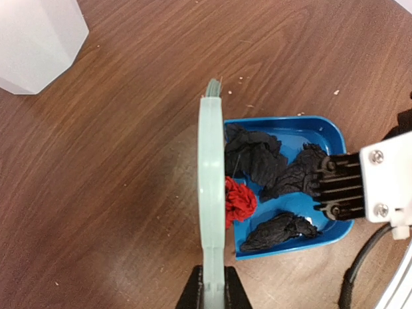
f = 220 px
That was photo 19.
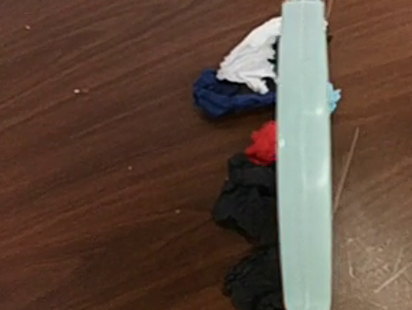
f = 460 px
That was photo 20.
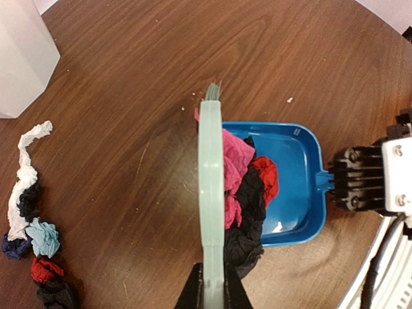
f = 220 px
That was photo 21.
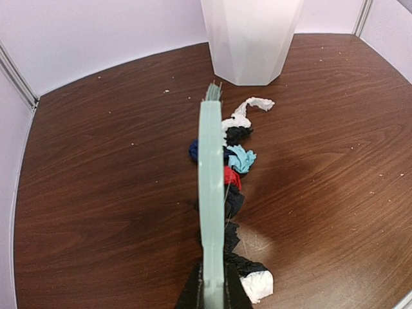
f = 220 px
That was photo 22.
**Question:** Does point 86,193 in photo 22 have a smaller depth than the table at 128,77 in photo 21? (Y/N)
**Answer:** N.

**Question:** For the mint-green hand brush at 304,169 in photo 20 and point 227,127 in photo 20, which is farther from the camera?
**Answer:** point 227,127 in photo 20

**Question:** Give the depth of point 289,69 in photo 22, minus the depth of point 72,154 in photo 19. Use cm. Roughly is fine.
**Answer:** 25

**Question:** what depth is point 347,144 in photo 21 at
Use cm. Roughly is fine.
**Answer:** 22

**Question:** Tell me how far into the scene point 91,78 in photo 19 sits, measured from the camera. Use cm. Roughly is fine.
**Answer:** 24

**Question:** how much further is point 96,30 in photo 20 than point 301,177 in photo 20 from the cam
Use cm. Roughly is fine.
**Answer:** 32

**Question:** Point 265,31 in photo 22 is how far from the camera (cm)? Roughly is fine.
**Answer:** 31

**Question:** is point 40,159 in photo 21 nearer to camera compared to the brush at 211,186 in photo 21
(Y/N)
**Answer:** N.

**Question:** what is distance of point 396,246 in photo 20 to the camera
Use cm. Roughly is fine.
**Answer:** 26

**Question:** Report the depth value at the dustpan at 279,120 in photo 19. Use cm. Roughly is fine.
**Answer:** 20

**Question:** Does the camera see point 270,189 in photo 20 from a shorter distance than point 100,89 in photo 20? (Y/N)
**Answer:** Y.

